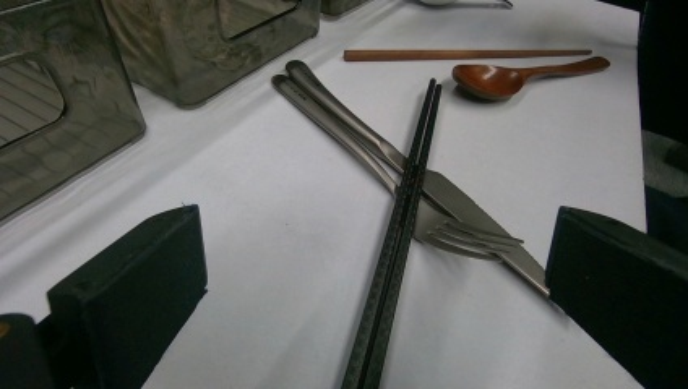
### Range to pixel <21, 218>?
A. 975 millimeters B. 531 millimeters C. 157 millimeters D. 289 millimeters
C. 157 millimeters

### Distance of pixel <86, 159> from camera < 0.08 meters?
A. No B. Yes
A. No

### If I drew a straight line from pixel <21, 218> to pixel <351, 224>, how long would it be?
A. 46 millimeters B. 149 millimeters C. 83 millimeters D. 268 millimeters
B. 149 millimeters

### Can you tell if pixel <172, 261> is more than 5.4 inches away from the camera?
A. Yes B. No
B. No

